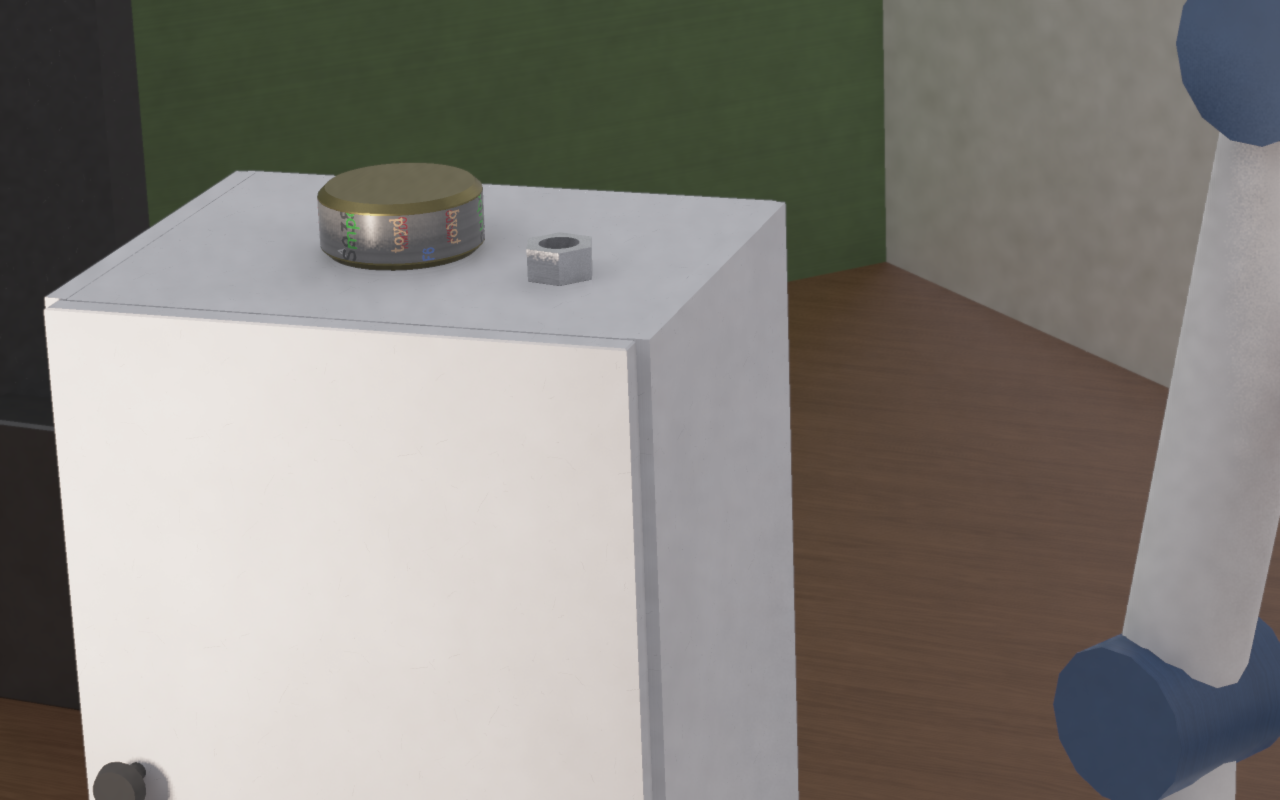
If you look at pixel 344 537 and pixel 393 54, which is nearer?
pixel 344 537

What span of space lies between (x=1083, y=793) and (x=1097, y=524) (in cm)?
86.7

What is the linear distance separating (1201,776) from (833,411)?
351.7cm

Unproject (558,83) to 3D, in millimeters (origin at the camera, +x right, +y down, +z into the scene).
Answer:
(-131, -510, 5881)

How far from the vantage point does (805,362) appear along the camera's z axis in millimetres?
5803

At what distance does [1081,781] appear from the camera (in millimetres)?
4320

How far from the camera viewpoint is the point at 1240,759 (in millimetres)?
2094

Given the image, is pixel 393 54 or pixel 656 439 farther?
pixel 393 54

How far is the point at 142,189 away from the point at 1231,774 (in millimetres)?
2653

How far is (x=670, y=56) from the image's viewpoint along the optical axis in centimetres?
597.0

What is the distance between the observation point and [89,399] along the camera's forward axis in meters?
1.819

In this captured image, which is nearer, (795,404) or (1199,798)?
(1199,798)

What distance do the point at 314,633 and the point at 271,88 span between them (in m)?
3.880

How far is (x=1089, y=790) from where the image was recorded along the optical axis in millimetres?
4296

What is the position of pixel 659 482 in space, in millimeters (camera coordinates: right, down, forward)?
(9, 40, 1760)

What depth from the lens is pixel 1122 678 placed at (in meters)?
2.046

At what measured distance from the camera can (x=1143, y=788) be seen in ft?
6.744

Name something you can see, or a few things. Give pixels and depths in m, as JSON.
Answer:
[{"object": "nut", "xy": [559, 259], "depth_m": 1.810}]
